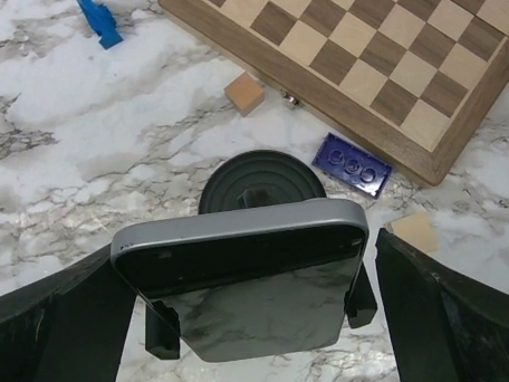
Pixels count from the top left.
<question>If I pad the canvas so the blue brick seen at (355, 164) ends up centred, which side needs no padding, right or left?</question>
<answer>left</answer>
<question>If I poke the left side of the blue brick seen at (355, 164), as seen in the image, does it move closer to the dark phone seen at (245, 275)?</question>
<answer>no</answer>
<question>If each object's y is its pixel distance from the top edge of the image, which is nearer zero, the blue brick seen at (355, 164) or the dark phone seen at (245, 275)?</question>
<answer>the blue brick</answer>
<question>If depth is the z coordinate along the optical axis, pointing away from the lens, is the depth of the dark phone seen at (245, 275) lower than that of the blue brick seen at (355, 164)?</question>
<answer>yes</answer>
